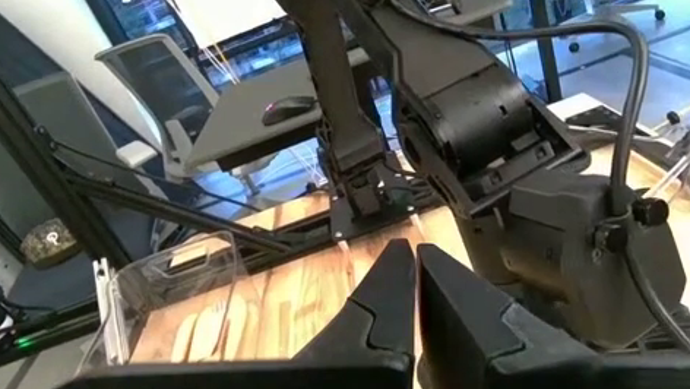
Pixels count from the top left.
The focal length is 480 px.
[INFO] point <661, 57>/point <69, 280> farther from lens: point <661, 57>
[INFO] measured distance point <367, 88> to point <148, 41>: 131 centimeters
[INFO] closer: point <65, 130> or point <420, 157>: point <420, 157>
[INFO] line length point <420, 157> to point <69, 280>: 175 centimeters
